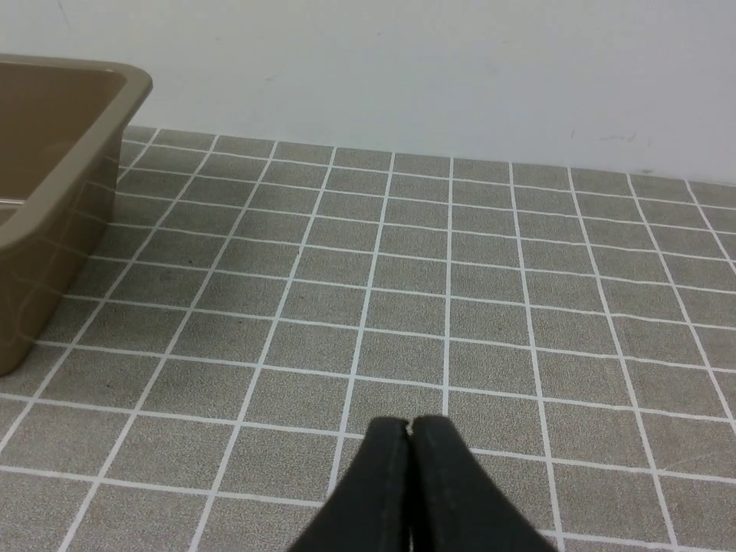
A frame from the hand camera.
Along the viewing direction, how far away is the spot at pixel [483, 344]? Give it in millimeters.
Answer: 372 millimeters
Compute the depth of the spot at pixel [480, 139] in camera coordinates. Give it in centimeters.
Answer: 57.2 centimeters
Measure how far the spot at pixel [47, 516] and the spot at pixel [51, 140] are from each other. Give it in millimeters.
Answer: 256 millimeters
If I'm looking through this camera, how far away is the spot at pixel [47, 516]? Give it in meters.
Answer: 0.276 meters
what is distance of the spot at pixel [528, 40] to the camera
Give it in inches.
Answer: 20.6 inches
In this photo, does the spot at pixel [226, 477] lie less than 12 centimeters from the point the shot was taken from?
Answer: nope
